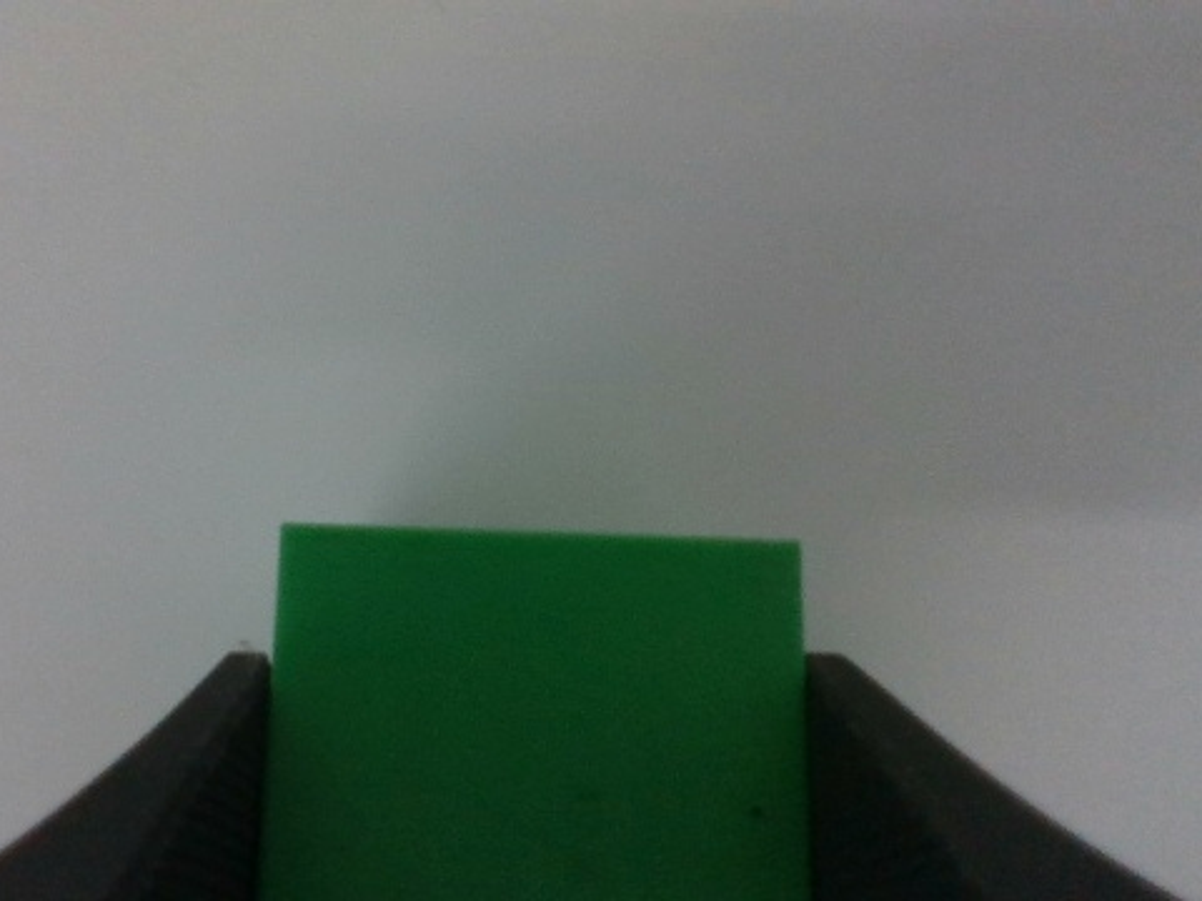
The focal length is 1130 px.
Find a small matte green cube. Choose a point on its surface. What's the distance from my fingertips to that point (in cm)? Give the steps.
Where the fingertips would meet: pixel (524, 750), depth ~ 11.9 cm
Small matte green cube: pixel (542, 727), depth ~ 11.2 cm
Forward = object depth - fingertip depth = 11.2 - 11.9 = -0.7 cm
Right of the fingertips ~ 0.1 cm
Down from the fingertips ~ -0.4 cm
Distance = sqrt(forward**2 + right**2 + down**2) = sqrt((-0.7)**2 + 0.1**2 + (-0.4)**2) = 0.8 cm
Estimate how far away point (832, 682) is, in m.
0.109
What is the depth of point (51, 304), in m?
0.162
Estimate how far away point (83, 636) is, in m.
0.157
